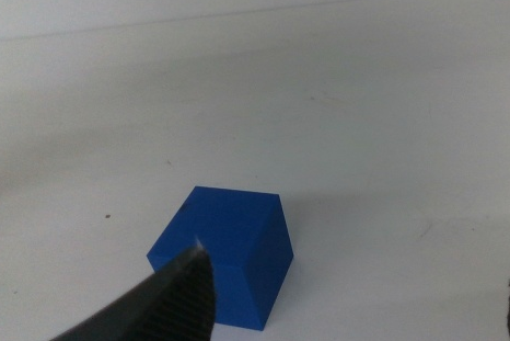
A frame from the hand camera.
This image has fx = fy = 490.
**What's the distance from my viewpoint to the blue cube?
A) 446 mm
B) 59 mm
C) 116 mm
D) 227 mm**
D

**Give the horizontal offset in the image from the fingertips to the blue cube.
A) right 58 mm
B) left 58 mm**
B

